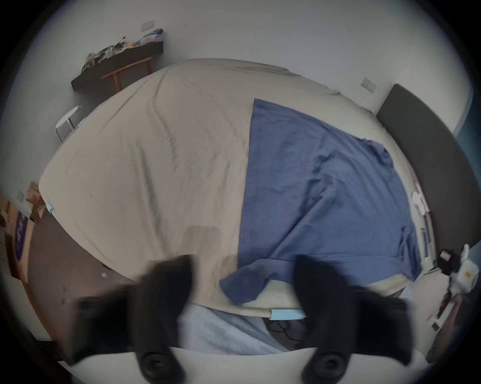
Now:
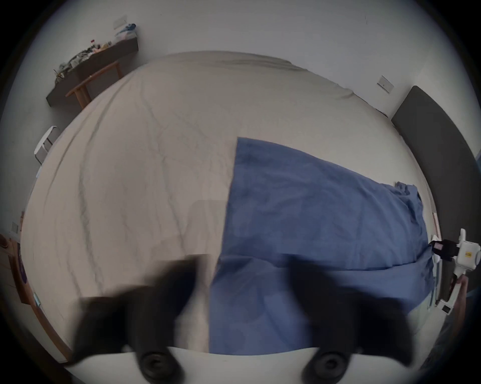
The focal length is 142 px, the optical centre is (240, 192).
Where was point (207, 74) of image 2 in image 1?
[225, 72]
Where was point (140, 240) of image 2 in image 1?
[205, 122]
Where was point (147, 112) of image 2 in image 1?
[193, 84]
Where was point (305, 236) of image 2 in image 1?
[284, 133]
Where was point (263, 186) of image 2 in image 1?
[263, 115]
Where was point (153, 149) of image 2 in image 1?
[206, 98]
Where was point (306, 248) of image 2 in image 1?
[285, 136]
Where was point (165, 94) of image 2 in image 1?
[201, 78]
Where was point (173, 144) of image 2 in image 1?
[217, 98]
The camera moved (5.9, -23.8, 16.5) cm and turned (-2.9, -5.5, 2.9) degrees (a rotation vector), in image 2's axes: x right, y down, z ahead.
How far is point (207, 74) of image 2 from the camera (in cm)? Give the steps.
In image 1: (225, 72)
Lens distortion: too large to triangulate
Depth by eye ≈ 38.0 cm
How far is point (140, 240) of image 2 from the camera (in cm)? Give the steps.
In image 1: (205, 122)
Lens distortion: too large to triangulate
Depth by eye ≈ 14.2 cm
